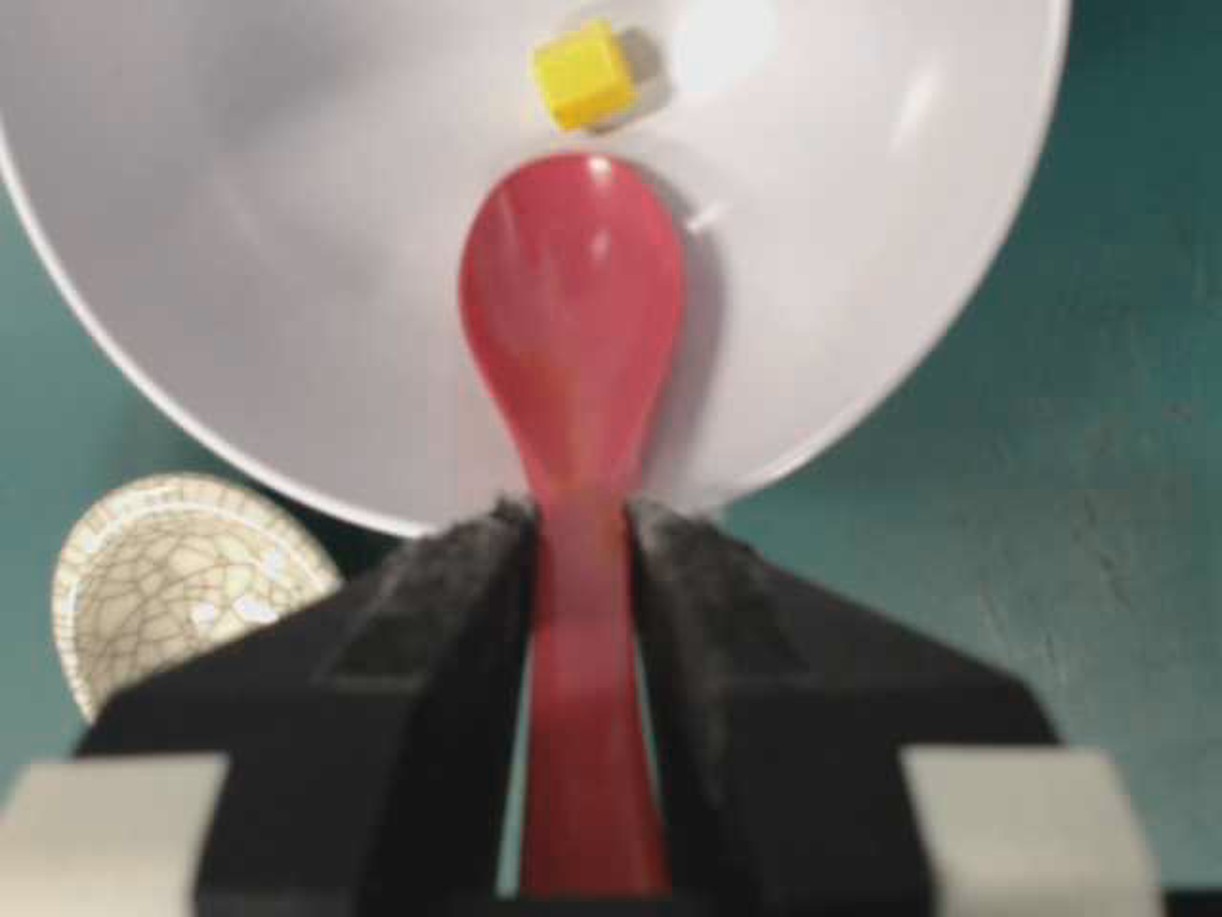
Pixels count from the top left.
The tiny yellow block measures 1.4 centimetres across.
